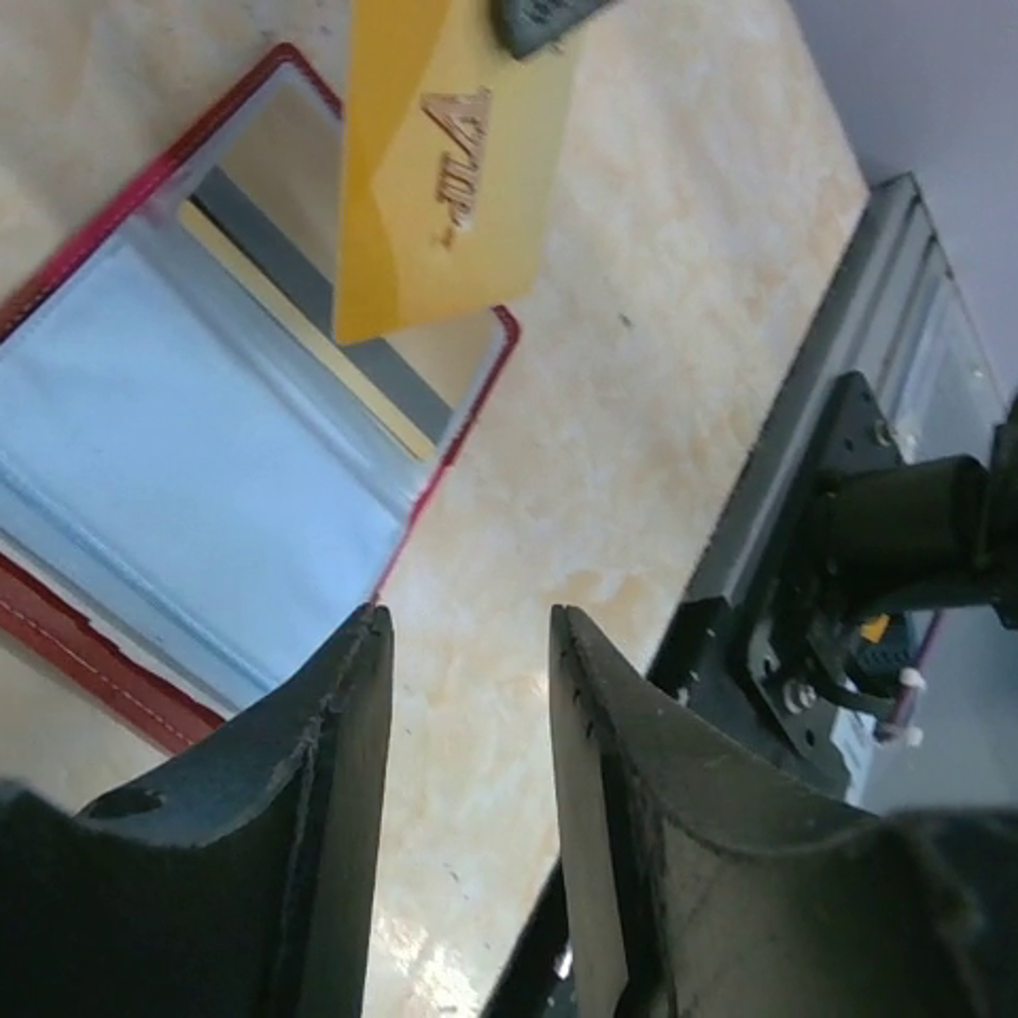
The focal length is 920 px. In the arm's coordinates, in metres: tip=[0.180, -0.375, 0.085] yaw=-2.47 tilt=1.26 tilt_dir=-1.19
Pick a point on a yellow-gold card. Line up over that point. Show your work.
Yellow-gold card: at (457, 107)
Where the gripper would land: (264, 661)
Offset right in the image ≈ -0.008 m, ignoring height (the point only appears right of the landing spot because of the viewpoint)
Offset up in the image ≈ 0.094 m
Image right, in the arm's axes = (cos(yaw), sin(yaw)) = (cos(-2.47), sin(-2.47)) = (-0.783, -0.622)
Image up, in the arm's axes = (-sin(yaw), cos(yaw)) = (0.622, -0.783)
Move = offset right × image right + offset up × image up = -0.008 × (-0.783, -0.622) + 0.094 × (0.622, -0.783) = (0.065, -0.069) m
New position = tip + move = (0.180, -0.375) + (0.065, -0.069) = (0.245, -0.444) m
Length of the move = √(0.065² + (-0.069)²) = 0.095 m
Lined up already (within 0.02 m)? 0.095 ≥ 0.02, so no
